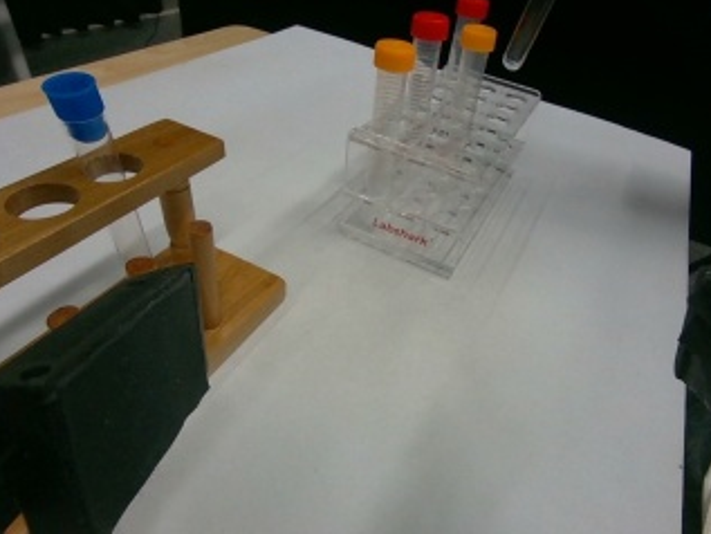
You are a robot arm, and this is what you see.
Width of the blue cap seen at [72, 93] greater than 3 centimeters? no
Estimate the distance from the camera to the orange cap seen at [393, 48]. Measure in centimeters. 24.6
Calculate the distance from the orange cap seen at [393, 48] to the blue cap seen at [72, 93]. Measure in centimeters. 14.6
